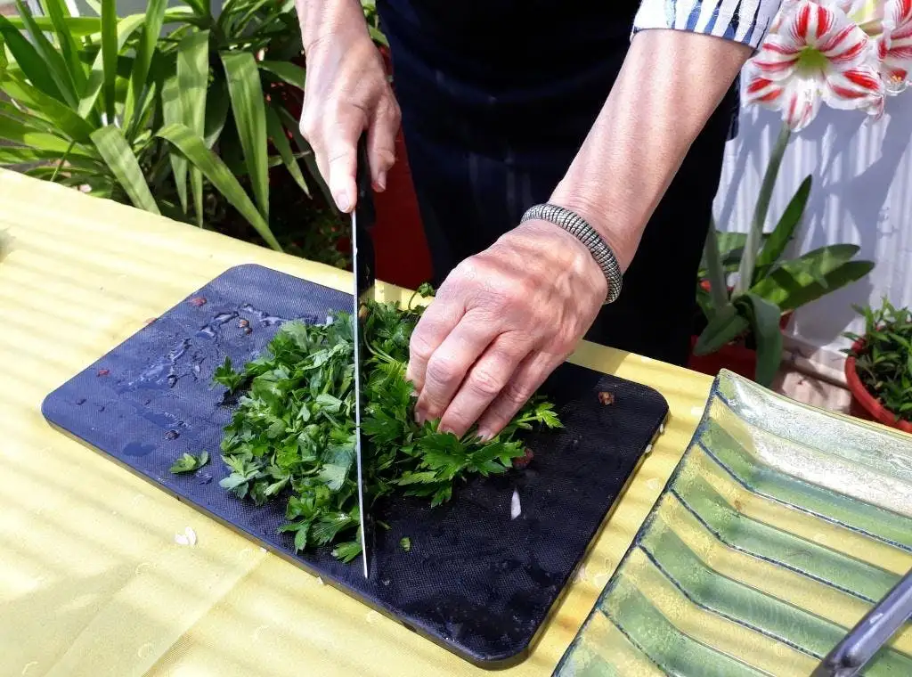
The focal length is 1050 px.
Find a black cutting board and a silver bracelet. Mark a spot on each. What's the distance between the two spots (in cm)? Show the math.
Black cutting board: at (452, 542), depth: about 58.4 cm
Silver bracelet: at (583, 237), depth: about 59.1 cm
Offset across the image: about 18.6 cm
Depth offset = 59.1 - 58.4 = 0.7 cm
Distance = sqrt(offset across the image^2 + depth offset^2) = sqrt(18.6^2 + 0.7^2) = 18.6 cm
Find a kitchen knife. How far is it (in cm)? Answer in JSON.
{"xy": [358, 317], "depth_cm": 63.9}
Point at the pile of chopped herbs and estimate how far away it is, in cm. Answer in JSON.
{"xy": [321, 428], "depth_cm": 61.9}
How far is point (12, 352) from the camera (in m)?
0.752
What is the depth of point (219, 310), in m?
0.760
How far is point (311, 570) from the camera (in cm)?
58.0
